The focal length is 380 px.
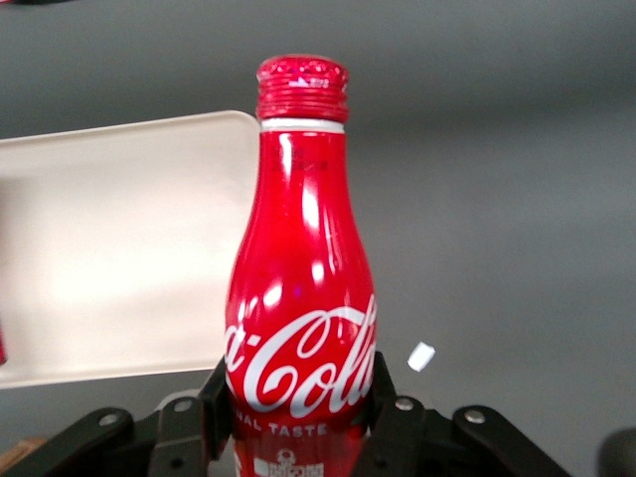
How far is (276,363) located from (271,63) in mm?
84

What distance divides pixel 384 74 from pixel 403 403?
36.0cm

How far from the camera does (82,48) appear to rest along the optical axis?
40.1 cm

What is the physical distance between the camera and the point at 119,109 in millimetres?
403

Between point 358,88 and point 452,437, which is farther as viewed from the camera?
point 358,88

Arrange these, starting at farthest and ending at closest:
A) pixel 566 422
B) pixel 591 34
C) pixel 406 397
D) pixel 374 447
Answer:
pixel 566 422 → pixel 591 34 → pixel 406 397 → pixel 374 447

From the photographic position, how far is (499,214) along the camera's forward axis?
1.302 ft

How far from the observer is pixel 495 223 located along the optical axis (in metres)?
0.398

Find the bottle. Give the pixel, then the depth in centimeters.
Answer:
[301, 287], 10.4 centimeters

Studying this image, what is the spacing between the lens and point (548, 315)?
0.403m

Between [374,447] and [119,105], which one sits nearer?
[374,447]

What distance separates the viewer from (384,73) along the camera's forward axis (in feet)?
1.284

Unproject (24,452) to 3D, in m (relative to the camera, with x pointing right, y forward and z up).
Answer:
(-0.338, 0.431, -0.242)

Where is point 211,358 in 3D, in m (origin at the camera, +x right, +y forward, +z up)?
(-0.121, 0.416, -0.130)

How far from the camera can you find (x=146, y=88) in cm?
40.1

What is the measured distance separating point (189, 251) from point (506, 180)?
0.341 metres

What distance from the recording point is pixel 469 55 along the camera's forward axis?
38.7 cm
